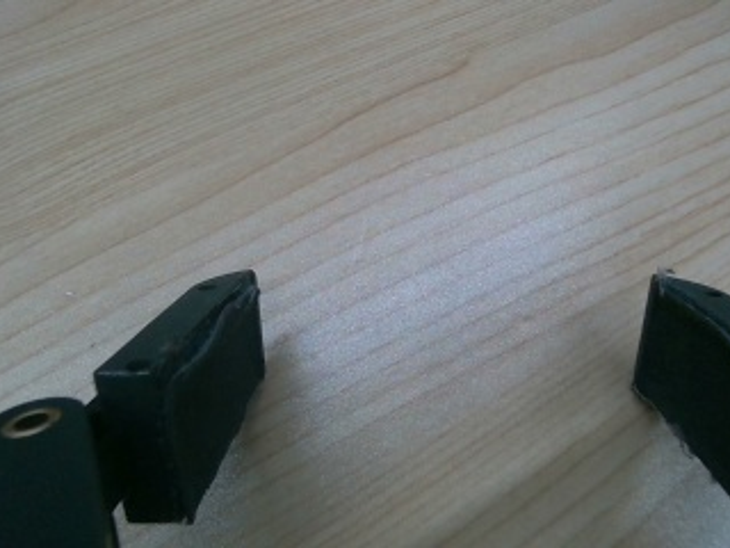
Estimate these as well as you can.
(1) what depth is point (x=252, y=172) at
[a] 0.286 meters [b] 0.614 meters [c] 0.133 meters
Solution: [c]
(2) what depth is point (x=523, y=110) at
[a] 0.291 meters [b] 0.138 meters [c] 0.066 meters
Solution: [b]
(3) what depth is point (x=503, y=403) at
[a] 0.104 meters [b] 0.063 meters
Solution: [a]
